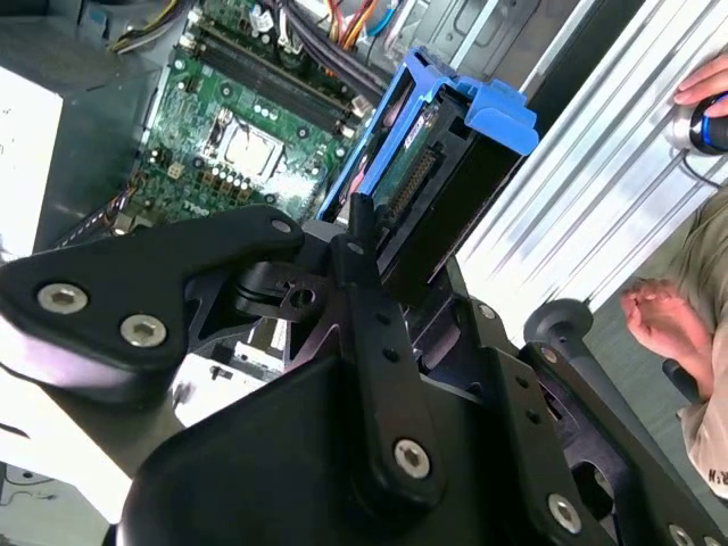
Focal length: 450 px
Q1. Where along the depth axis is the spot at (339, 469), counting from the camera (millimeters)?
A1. It's about 67 mm away.

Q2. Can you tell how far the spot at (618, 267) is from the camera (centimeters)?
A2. About 50 cm.

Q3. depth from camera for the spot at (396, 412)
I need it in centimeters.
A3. The camera is 7 cm from the spot at (396, 412).

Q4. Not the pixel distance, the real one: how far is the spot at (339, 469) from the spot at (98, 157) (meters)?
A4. Approximately 0.37 m.

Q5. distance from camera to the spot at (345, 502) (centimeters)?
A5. The camera is 6 cm from the spot at (345, 502).

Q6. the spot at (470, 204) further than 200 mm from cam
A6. No

